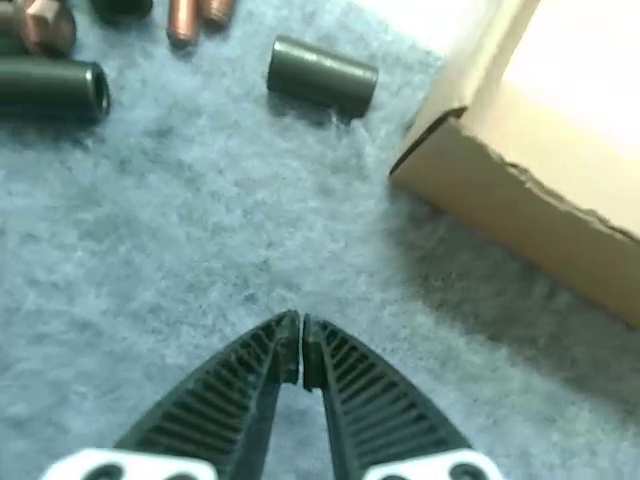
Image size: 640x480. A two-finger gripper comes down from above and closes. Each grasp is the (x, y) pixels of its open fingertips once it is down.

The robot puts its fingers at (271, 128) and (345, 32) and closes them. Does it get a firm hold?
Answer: Yes

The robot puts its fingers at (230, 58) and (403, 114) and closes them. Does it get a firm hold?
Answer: No

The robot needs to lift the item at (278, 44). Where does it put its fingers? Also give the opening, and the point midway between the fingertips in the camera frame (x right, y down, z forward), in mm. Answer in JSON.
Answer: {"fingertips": [[297, 139], [333, 23]], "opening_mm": 44, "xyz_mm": [-5, -53, 150]}

